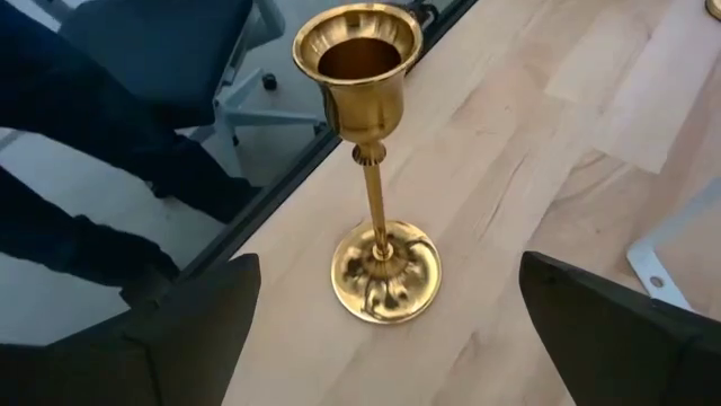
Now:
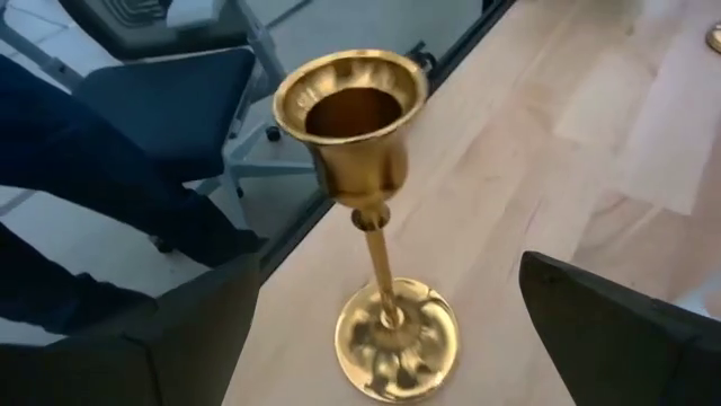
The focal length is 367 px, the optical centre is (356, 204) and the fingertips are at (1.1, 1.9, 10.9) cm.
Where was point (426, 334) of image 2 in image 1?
[411, 269]
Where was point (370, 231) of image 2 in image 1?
[367, 166]
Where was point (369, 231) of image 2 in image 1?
[367, 165]
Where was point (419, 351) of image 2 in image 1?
[403, 281]
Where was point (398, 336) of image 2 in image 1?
[387, 266]
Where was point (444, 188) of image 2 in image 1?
[438, 140]
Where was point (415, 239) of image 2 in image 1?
[407, 186]
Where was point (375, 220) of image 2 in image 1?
[373, 156]
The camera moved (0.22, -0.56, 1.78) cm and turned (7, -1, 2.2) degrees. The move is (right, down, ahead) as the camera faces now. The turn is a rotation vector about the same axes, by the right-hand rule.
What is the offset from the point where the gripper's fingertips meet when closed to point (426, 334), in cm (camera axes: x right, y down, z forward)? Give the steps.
In image 1: (411, 269)
Lens distortion: small
Corrected for the turn = (411, 269) rotated by (-7, 1, -2.2) degrees = (423, 314)
Shift in y = 314 − 334 = -20 px
Pixels from centre = 314 − 204 = 110 px
Depth = (focal length × move down − pixels from centre × move ahead) / shift = (367 × (-0.56) − 110 × 1.78) / (-20) = (-205.52 − 195.8) / (-20) = -401.32 / (-20) = 20.1 cm
Right of the camera = (x − centre x) × depth / focal length = (426 − 356) × 20.1 / 367 = 3.8 cm
Down from the camera = (y − centre y) × depth / focal length = (334 − 204) × 20.1 / 367 = 7.1 cm
From the fingertips = (right, down, depth) − fingertips = (3.8, 7.1, 20.1) − (1.1, 1.9, 10.9) = (2.7, 5.2, 9.2) cm
Between the fingers? no
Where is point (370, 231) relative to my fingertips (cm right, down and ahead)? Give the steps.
In image 1: (367, 166)
Lens distortion: small
Corrected for the turn = (367, 166) rotated by (-7, 1, -2.2) degrees = (373, 210)
Shift in y = 210 − 231 = -21 px
Pixels from centre = 210 − 204 = 6 px
Depth = (focal length × move down − pixels from centre × move ahead) / shift = (367 × (-0.56) − 6 × 1.78) / (-21) = (-205.52 − 10.68) / (-21) = -216.2 / (-21) = 10.3 cm
Right of the camera = (x − centre x) × depth / focal length = (370 − 356) × 10.3 / 367 = 0.4 cm
Down from the camera = (y − centre y) × depth / focal length = (231 − 204) × 10.3 / 367 = 0.8 cm
From the fingertips = (right, down, depth) − fingertips = (0.4, 0.8, 10.3) − (1.1, 1.9, 10.9) = (-0.7, -1.1, -0.6) cm
Between the fingers? maybe
